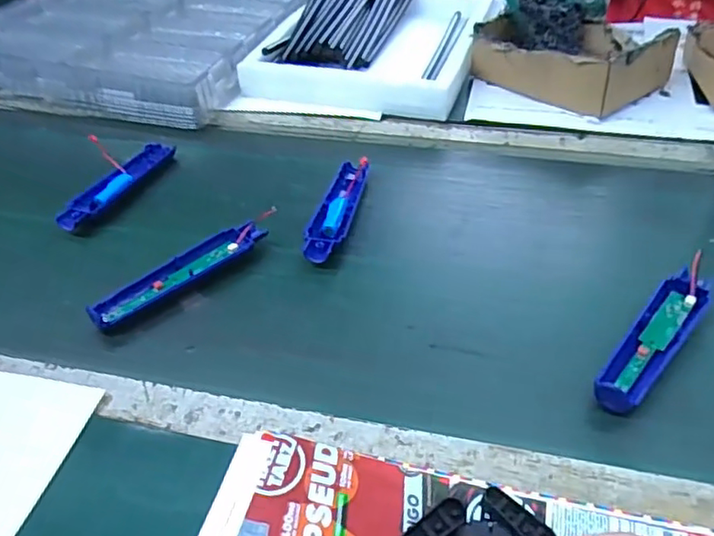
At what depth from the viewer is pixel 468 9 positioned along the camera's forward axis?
3.188ft

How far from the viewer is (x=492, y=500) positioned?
0.368 meters

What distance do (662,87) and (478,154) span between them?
301 mm

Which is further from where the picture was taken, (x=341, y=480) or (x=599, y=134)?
(x=599, y=134)

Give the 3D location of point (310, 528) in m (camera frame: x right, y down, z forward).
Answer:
(-0.028, 0.155, 0.361)

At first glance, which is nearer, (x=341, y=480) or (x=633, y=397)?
(x=341, y=480)

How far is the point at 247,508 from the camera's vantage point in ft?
1.216

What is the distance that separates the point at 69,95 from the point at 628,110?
0.734 metres

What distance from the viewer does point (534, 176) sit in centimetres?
68.5

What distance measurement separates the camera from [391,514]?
367mm

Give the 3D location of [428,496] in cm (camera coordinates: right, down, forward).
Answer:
(4.5, 14.2, 37.5)

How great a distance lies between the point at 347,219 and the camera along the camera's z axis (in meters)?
0.603

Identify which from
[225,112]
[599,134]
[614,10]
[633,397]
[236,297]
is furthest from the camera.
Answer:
[614,10]

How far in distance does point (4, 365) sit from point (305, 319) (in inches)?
9.49

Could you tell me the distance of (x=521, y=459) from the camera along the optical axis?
1.335ft

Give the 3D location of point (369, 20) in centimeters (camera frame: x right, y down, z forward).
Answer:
(1.9, -38.0, 93.0)

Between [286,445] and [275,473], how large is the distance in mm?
20

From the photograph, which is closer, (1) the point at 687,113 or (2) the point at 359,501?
(2) the point at 359,501

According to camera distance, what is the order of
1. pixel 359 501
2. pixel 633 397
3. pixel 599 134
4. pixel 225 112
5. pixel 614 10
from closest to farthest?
pixel 359 501, pixel 633 397, pixel 599 134, pixel 225 112, pixel 614 10

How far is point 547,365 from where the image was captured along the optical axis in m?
0.481

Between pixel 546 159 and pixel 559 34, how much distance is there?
0.671 ft

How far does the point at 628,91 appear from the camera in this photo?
76.7 cm

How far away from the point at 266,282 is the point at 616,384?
30.6 centimetres
